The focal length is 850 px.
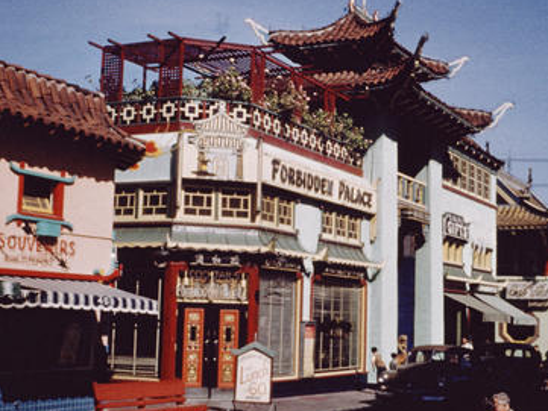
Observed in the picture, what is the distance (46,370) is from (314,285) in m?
10.8

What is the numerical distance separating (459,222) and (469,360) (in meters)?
13.9

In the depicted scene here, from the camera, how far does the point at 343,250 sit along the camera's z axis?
1130 inches

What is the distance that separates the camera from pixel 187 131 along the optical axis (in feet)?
78.4

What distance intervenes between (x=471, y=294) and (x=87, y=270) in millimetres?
24595

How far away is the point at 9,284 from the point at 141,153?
5.51 m

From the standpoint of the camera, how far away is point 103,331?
2006cm

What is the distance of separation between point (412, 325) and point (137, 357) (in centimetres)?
1441

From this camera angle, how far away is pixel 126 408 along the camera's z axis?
18.2 metres

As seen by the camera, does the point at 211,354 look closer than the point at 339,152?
Yes

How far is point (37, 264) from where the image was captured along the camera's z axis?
1796 centimetres

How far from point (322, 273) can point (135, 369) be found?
678cm

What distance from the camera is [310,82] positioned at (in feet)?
93.6

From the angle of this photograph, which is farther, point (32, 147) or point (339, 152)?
point (339, 152)

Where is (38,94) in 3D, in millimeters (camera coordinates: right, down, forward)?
(-5026, -2372, 18356)

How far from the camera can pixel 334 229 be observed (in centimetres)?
2840

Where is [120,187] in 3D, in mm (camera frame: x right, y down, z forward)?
(-4435, -531, 24848)

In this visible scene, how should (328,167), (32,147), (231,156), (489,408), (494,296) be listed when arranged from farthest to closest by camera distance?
(494,296) > (328,167) > (231,156) > (32,147) > (489,408)

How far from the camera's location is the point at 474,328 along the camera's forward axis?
137ft

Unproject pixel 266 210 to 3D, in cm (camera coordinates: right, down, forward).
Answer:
(-22, 13, 2492)

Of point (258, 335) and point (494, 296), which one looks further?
point (494, 296)

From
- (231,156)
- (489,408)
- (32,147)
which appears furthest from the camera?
(231,156)

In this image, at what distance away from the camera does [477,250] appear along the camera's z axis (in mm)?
41358
